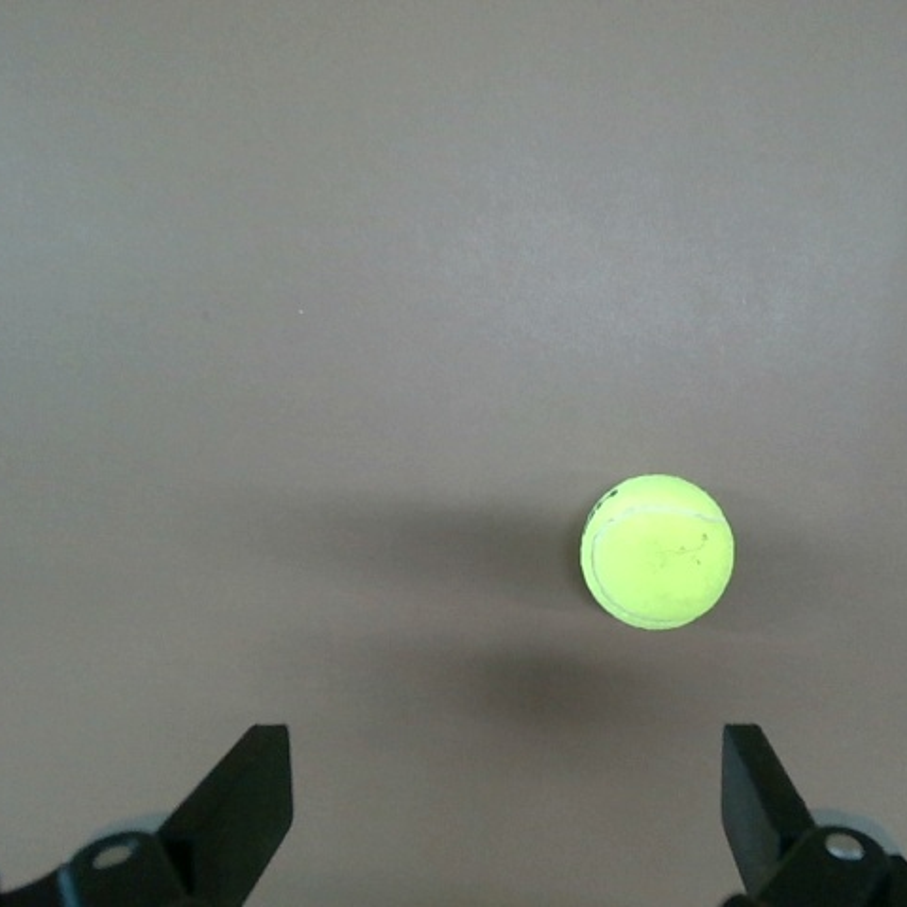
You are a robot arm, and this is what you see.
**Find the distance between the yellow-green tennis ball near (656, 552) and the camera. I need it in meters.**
0.299 m

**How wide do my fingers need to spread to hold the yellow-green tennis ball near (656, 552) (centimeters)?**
6.4 cm

